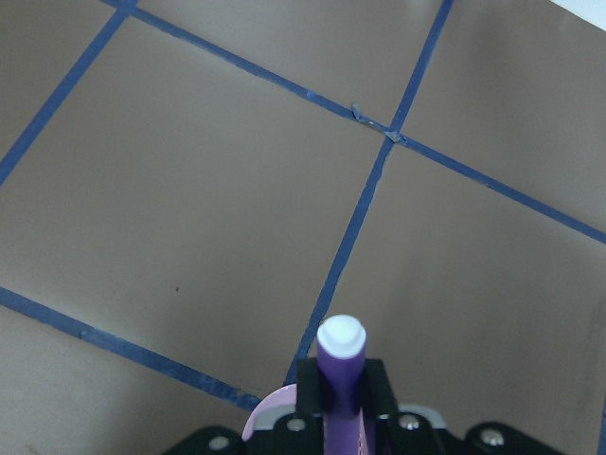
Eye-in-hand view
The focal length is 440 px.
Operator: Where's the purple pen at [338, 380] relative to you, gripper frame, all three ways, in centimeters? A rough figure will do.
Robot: 0 to the left; 1 up; 1 back
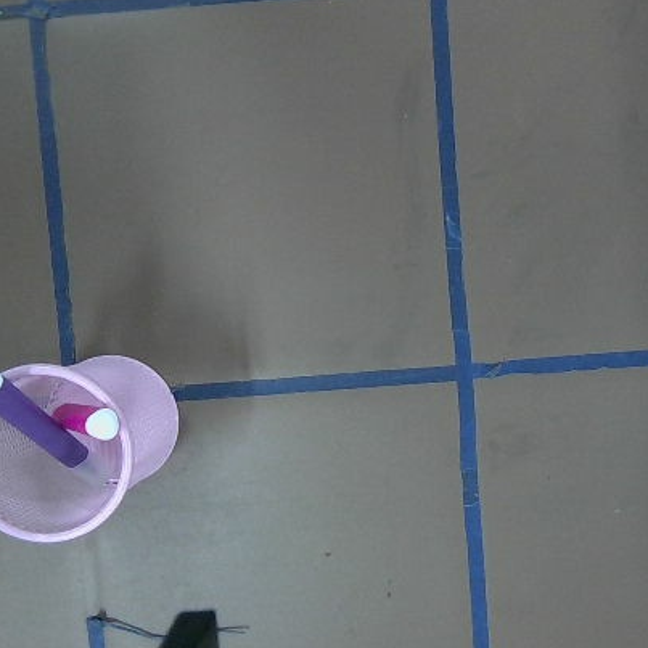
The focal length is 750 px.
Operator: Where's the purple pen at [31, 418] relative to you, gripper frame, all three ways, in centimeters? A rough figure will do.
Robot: 19 to the left; 0 up; 22 forward
